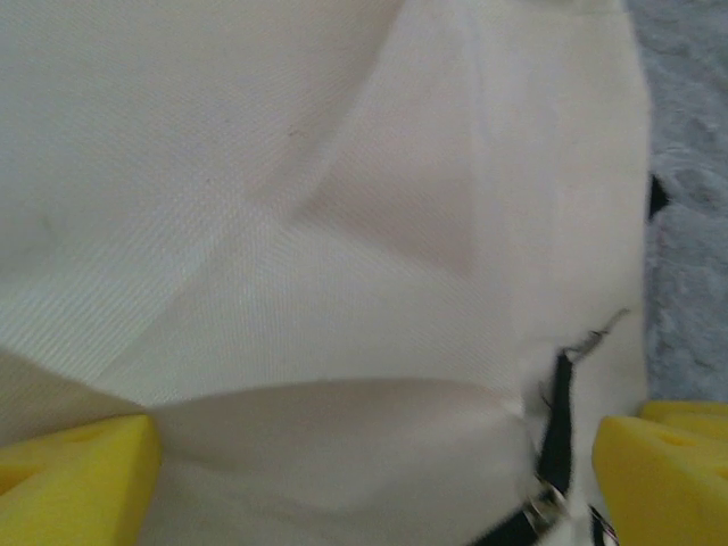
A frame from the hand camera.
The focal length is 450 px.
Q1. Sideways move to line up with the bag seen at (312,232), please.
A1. Left 16 mm.

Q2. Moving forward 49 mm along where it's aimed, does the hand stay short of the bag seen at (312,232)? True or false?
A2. False.

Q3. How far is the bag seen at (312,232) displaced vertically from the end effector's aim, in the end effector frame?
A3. Up 33 mm.

